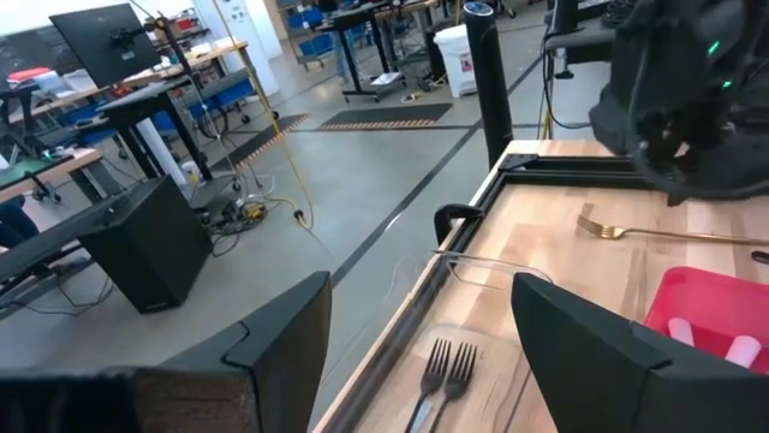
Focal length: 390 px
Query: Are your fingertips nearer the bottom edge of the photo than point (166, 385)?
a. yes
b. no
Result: b.
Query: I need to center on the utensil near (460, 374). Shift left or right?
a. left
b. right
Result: b.
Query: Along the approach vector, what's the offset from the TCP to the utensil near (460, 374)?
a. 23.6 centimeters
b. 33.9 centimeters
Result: a.
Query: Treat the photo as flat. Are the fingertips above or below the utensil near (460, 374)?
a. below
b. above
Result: b.
